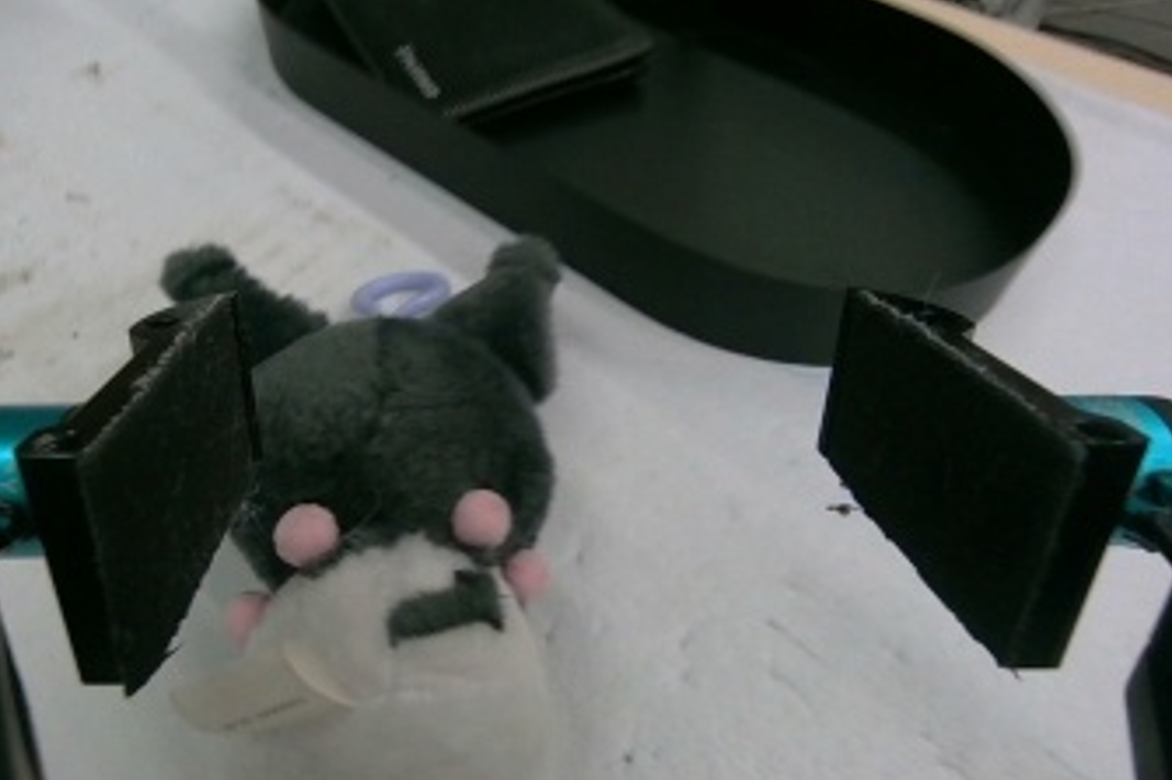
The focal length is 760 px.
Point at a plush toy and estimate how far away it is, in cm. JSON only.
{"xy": [383, 683], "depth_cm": 10.5}
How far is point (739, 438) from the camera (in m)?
0.192
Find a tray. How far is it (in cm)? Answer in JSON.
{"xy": [827, 155], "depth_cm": 25.9}
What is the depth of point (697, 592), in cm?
16.7
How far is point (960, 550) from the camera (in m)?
0.082
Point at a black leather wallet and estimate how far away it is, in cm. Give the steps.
Location: (491, 36)
Edge pixels: (351, 40), (648, 40)
Span in pixels = 648 - 351 = 297 px
Real span ≈ 10.6 cm
Distance from the camera = focal length · real span / span in pixels = 760 · 10.6 / 297 = 27.1 cm
